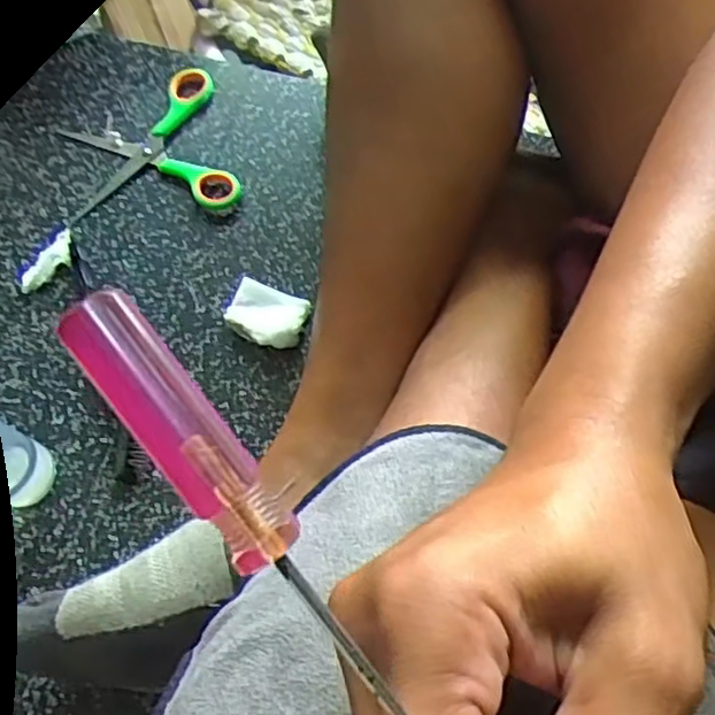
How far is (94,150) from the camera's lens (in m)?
0.571

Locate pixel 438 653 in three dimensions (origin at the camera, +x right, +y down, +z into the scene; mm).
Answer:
(16, 58, 151)

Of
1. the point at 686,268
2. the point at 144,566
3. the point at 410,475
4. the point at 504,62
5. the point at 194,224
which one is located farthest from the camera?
the point at 194,224

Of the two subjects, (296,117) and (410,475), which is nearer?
(410,475)

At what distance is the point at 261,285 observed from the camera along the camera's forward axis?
1.722 ft

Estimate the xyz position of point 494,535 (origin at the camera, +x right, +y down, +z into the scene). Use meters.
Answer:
(0.030, 0.039, 0.169)

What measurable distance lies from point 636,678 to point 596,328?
11.6 cm

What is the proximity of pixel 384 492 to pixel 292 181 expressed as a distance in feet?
1.033

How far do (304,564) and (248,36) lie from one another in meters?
0.633

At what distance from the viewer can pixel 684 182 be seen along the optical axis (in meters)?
0.270

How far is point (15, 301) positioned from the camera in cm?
53.1

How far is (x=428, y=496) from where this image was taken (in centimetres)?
31.5

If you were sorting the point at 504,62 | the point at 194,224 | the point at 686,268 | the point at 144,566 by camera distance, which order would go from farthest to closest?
the point at 194,224
the point at 504,62
the point at 144,566
the point at 686,268

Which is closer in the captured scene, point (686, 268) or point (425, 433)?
point (686, 268)

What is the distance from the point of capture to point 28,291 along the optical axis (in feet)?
1.742

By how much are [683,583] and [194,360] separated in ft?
1.296

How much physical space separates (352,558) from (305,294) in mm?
283

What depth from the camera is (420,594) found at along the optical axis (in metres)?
0.157

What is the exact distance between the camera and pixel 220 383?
51.4cm

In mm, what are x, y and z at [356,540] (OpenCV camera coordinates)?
(0, 70, 291)

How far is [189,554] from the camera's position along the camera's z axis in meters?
0.415

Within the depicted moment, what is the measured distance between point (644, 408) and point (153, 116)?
18.92 inches

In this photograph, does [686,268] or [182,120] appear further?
[182,120]
